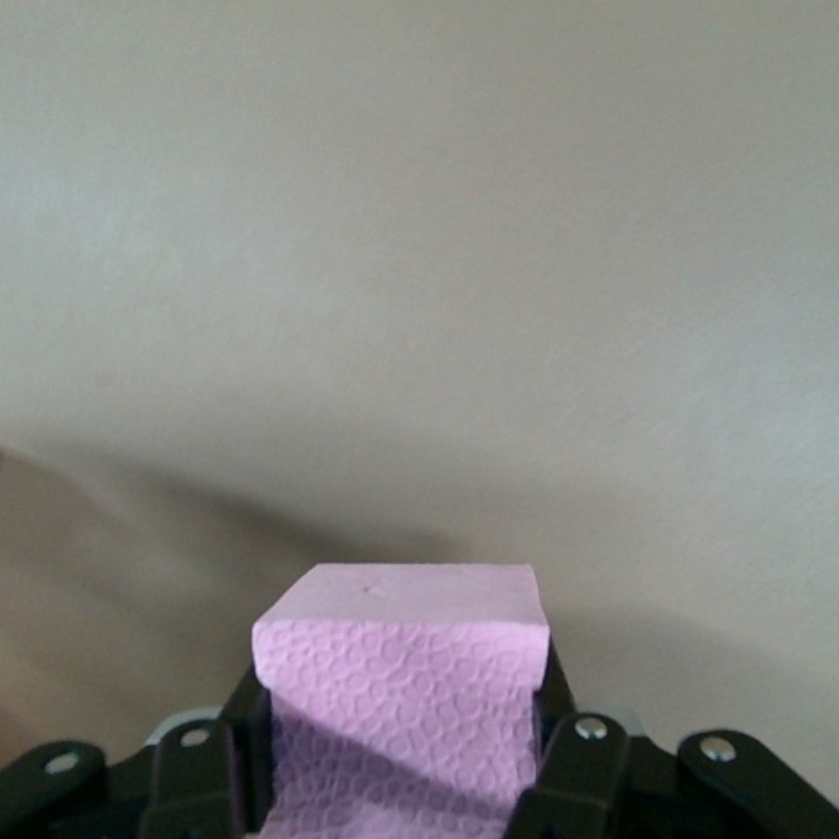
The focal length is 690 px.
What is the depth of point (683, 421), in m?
0.247
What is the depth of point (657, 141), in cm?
25.5
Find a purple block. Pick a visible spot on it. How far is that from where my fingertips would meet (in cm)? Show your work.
Where the fingertips would meet: pixel (409, 666), depth ≈ 16.4 cm
Purple block: pixel (401, 671), depth ≈ 12.6 cm
Forward = object depth − fingertip depth = 12.6 − 16.4 = -3.8 cm
Right of the fingertips ≈ 0.1 cm
Down from the fingertips ≈ -1.3 cm
Total distance = √(forward² + right² + down²) = √((-3.8)² + 0.1² + (-1.3)²) = 4.0 cm
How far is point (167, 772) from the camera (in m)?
0.103
